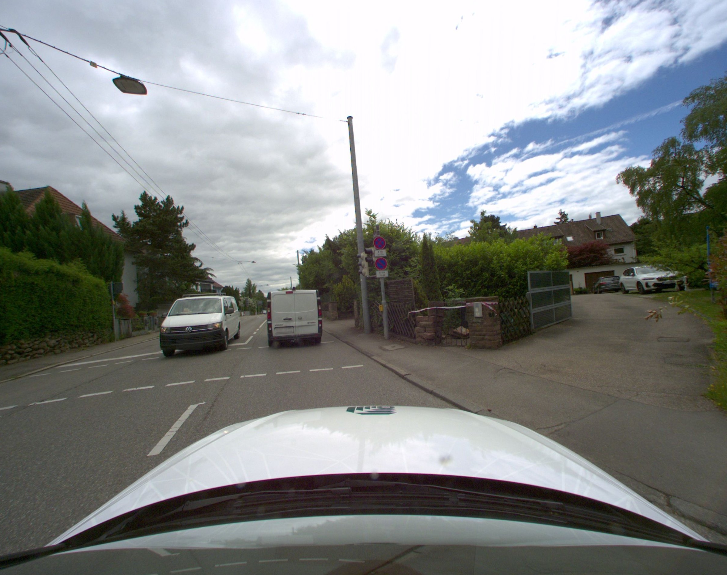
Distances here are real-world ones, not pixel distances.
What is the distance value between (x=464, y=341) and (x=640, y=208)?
106 feet

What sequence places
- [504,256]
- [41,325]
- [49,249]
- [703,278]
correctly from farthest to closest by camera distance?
[49,249] > [41,325] > [504,256] > [703,278]

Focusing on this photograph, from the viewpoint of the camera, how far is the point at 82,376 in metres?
7.54

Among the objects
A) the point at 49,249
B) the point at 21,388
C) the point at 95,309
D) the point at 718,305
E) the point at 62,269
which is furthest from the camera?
the point at 49,249

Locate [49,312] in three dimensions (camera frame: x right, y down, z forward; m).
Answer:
(-12.55, 0.99, 11.89)

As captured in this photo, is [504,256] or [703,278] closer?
[703,278]

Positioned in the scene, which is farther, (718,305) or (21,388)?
(21,388)

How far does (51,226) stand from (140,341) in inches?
360

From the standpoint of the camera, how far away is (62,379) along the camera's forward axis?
25.1 feet

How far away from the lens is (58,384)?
678 cm

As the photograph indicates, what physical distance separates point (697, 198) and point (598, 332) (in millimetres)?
27276

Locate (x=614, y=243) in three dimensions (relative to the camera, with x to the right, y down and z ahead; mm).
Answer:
(34415, -5999, 40096)

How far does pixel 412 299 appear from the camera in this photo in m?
8.73

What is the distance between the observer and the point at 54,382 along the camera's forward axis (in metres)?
7.13

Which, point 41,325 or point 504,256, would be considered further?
point 41,325

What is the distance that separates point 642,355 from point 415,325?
4856 millimetres

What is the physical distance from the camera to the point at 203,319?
947cm

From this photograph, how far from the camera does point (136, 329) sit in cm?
1942

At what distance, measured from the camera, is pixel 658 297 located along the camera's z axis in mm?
13201

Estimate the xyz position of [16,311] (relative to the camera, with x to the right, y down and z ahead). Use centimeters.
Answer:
(-1211, 83, 1041)

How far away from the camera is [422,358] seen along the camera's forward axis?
21.4 feet

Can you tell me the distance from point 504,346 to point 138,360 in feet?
34.8

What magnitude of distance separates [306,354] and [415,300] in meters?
3.74
